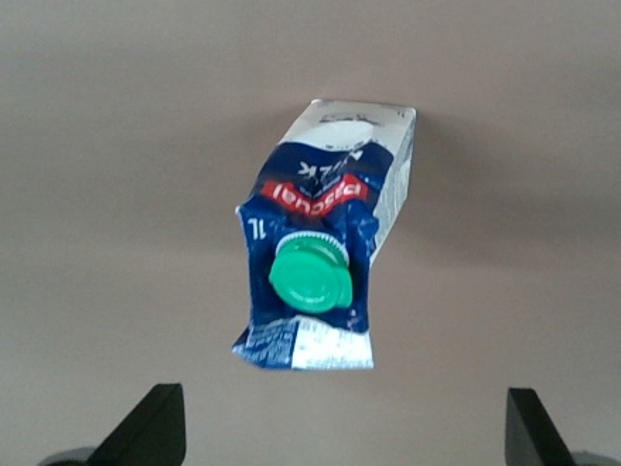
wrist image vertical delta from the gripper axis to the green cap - 1.0 inches up.
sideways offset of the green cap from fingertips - 0.8 inches left.
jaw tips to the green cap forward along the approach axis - 2.3 inches.
